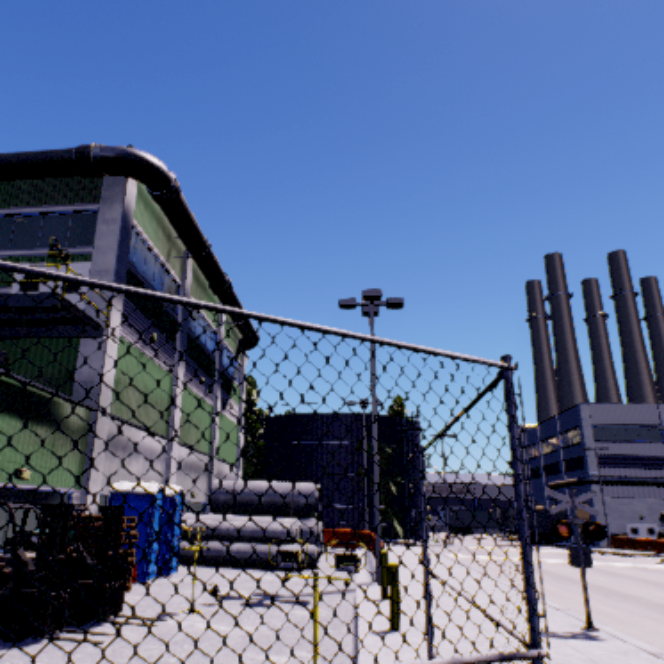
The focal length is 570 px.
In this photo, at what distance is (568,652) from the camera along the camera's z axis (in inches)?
417

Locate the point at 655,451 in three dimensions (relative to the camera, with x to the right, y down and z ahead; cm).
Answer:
(3407, 1270, 6740)

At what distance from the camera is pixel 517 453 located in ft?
12.0

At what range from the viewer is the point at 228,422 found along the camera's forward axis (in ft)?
125

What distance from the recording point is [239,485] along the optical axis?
2988 cm

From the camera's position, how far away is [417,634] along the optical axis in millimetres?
11207

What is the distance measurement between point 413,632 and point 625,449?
210 ft

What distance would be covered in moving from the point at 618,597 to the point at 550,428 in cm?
6010

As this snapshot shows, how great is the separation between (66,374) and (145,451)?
5508mm

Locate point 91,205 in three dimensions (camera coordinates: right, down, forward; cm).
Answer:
(-901, -472, 2001)

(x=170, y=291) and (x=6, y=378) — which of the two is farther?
(x=170, y=291)

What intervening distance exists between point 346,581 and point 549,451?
79.3 meters

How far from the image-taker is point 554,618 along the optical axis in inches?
560

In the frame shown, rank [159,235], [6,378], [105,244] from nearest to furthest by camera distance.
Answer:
[6,378] < [105,244] < [159,235]

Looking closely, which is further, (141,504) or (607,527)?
(607,527)

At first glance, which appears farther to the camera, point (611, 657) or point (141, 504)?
point (141, 504)

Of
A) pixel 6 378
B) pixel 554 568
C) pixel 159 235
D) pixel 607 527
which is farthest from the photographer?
pixel 607 527

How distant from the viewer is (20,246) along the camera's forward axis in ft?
64.9

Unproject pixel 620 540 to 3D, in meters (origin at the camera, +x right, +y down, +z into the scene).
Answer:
(27.73, 20.43, 61.48)

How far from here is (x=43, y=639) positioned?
364 inches

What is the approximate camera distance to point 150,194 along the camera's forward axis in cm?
2080

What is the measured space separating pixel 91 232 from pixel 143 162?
322 centimetres

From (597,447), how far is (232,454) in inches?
1684
